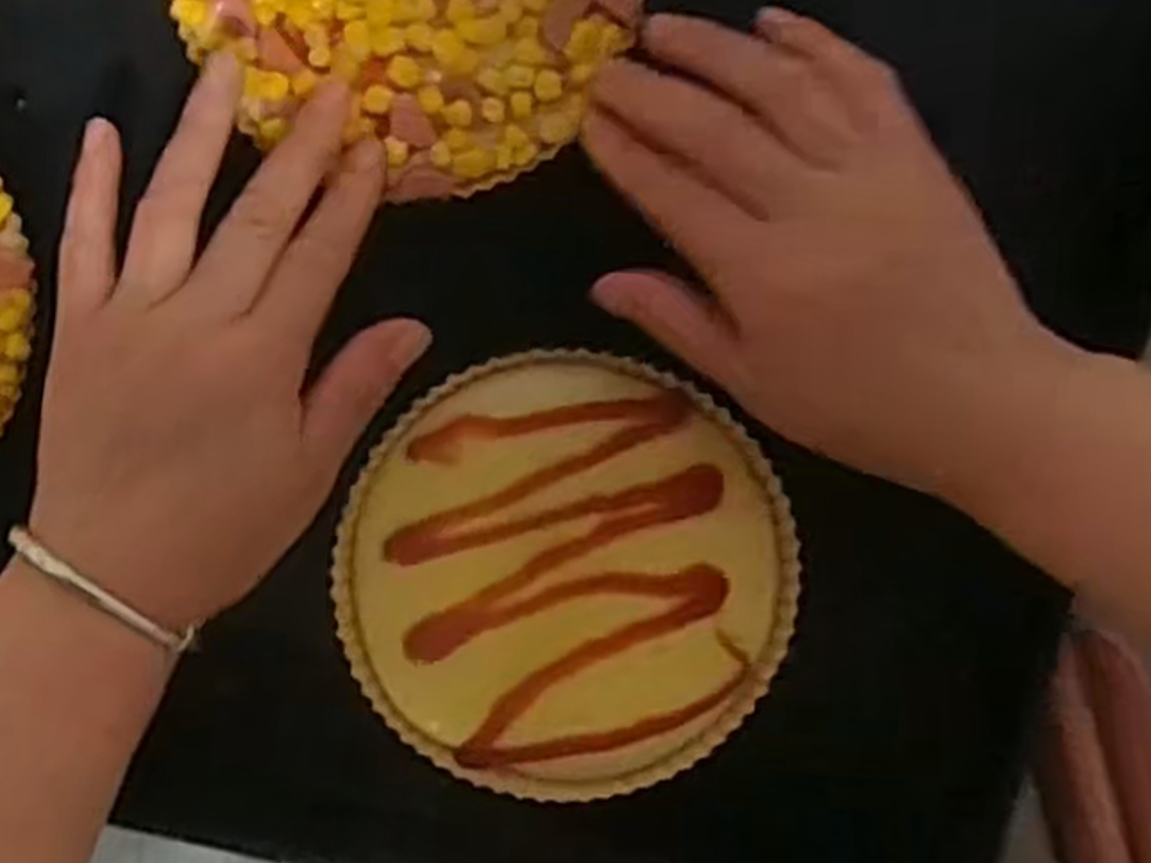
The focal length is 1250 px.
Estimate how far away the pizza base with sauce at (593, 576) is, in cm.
41.9
